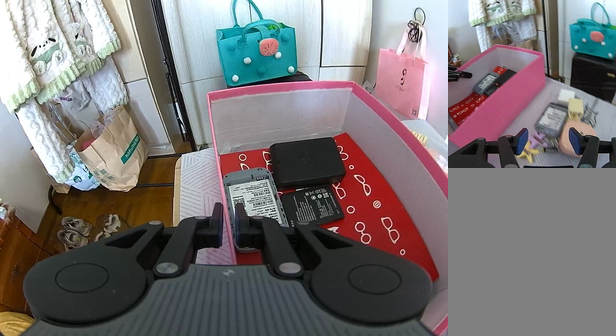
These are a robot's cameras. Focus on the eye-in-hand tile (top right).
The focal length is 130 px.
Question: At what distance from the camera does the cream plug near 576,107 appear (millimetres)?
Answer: 271 millimetres

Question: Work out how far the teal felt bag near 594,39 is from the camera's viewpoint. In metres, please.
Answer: 0.65 metres

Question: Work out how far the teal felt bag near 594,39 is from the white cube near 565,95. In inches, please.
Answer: 21 inches

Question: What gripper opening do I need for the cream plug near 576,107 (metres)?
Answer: 0.03 metres

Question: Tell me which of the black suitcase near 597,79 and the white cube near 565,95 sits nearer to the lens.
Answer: the white cube

